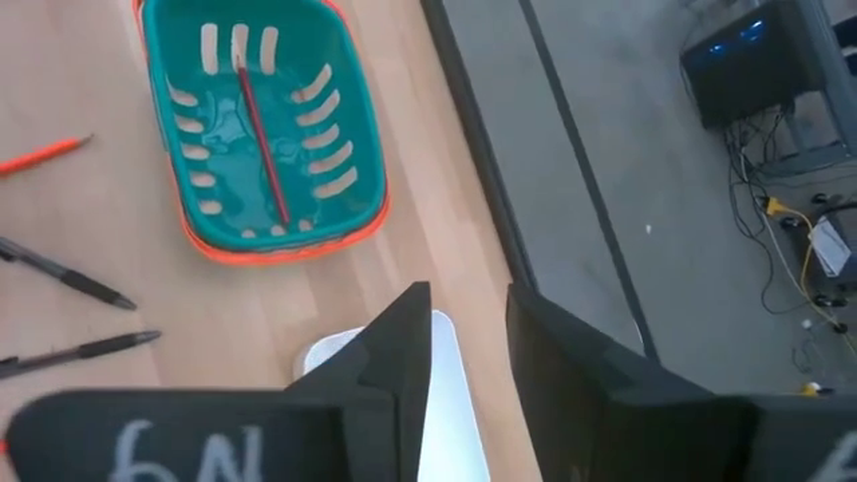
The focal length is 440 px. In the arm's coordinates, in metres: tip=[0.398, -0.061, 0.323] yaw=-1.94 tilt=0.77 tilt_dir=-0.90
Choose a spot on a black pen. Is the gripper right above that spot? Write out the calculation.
Black pen: at (63, 273)
Where the gripper would land: (275, 351)
Error right in the picture ≈ -0.166 m
Error up in the picture ≈ 0.054 m
Picture right, in the arm's axes = (cos(yaw), sin(yaw)) = (cos(-1.94), sin(-1.94)) = (-0.361, -0.933)
Picture up, in the arm's axes = (-sin(yaw), cos(yaw)) = (0.933, -0.361)
Move = error right × picture right + error up × picture up = -0.166 × (-0.361, -0.933) + 0.054 × (0.933, -0.361) = (0.110, 0.135) m
Target = tip + move = (0.398, -0.061) + (0.110, 0.135) = (0.508, 0.074) m
Distance to move = √(0.110² + 0.135²) = 0.174 m
Lined up (within 0.02 m)? 0.174 ≥ 0.02, so no
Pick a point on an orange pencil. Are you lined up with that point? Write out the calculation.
Orange pencil: at (24, 161)
Where the gripper would land: (275, 351)
Error right in the picture ≈ -0.205 m
Error up in the picture ≈ 0.138 m
Picture right, in the arm's axes = (cos(yaw), sin(yaw)) = (cos(-1.94), sin(-1.94)) = (-0.361, -0.933)
Picture up, in the arm's axes = (-sin(yaw), cos(yaw)) = (0.933, -0.361)
Move = error right × picture right + error up × picture up = -0.205 × (-0.361, -0.933) + 0.138 × (0.933, -0.361) = (0.203, 0.141) m
Target = tip + move = (0.398, -0.061) + (0.203, 0.141) = (0.601, 0.080) m
Distance to move = √(0.203² + 0.141²) = 0.247 m
Lined up (within 0.02 m)? 0.247 ≥ 0.02, so no
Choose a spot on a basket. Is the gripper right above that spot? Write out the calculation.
Basket: at (284, 35)
Where the gripper would land: (275, 351)
Error right in the picture ≈ -0.029 m, ignoring height (the point only appears right of the landing spot because of the viewpoint)
Error up in the picture ≈ 0.292 m
Picture right, in the arm's axes = (cos(yaw), sin(yaw)) = (cos(-1.94), sin(-1.94)) = (-0.361, -0.933)
Picture up, in the arm's axes = (-sin(yaw), cos(yaw)) = (0.933, -0.361)
Move = error right × picture right + error up × picture up = -0.029 × (-0.361, -0.933) + 0.292 × (0.933, -0.361) = (0.283, -0.078) m
Target = tip + move = (0.398, -0.061) + (0.283, -0.078) = (0.681, -0.139) m
Distance to move = √(0.283² + (-0.078)²) = 0.294 m
Lined up (within 0.02 m)? 0.294 ≥ 0.02, so no
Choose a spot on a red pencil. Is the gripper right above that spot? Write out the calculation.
Red pencil: at (243, 71)
Where the gripper would land: (275, 351)
Error right in the picture ≈ -0.061 m
Error up in the picture ≈ 0.268 m
Picture right, in the arm's axes = (cos(yaw), sin(yaw)) = (cos(-1.94), sin(-1.94)) = (-0.361, -0.933)
Picture up, in the arm's axes = (-sin(yaw), cos(yaw)) = (0.933, -0.361)
Move = error right × picture right + error up × picture up = -0.061 × (-0.361, -0.933) + 0.268 × (0.933, -0.361) = (0.272, -0.040) m
Target = tip + move = (0.398, -0.061) + (0.272, -0.040) = (0.670, -0.101) m
Distance to move = √(0.272² + (-0.040)²) = 0.275 m
Lined up (within 0.02 m)? 0.275 ≥ 0.02, so no
